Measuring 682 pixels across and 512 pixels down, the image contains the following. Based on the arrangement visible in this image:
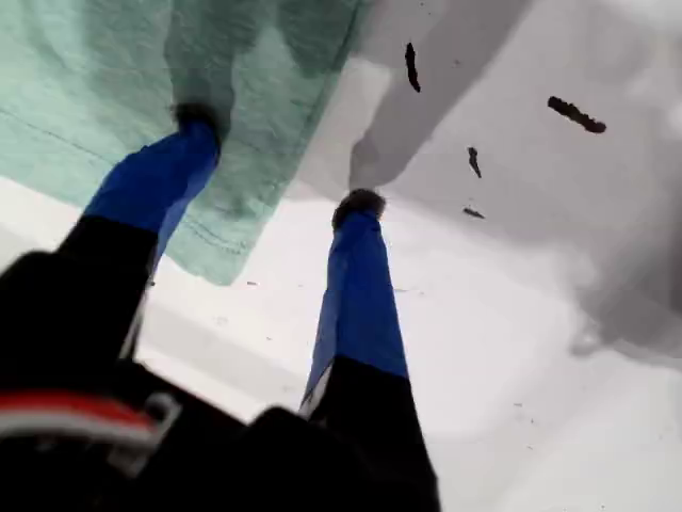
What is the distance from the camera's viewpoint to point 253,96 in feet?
0.412

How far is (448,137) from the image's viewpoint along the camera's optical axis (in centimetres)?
12.0

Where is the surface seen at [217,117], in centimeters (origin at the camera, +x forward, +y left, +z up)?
(13.2, 3.0, 3.5)

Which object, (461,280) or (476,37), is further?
(461,280)

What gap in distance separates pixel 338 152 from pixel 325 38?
0.091 ft

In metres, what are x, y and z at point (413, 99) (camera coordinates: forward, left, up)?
(0.115, -0.017, 0.034)

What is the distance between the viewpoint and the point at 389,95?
4.56 inches

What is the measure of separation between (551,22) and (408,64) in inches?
1.09

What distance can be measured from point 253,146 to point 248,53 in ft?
0.080

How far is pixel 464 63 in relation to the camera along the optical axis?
0.351ft

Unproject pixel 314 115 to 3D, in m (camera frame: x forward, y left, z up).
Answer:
(0.124, 0.005, 0.033)

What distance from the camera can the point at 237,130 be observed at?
133mm

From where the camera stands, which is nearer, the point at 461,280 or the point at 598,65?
the point at 598,65

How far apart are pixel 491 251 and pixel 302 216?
0.053 metres

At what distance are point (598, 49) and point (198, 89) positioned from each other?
88mm

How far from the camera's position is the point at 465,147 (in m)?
0.121

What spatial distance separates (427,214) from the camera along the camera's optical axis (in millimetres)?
137

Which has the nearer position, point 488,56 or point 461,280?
point 488,56

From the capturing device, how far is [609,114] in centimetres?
10.8

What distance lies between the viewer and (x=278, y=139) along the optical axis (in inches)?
5.18
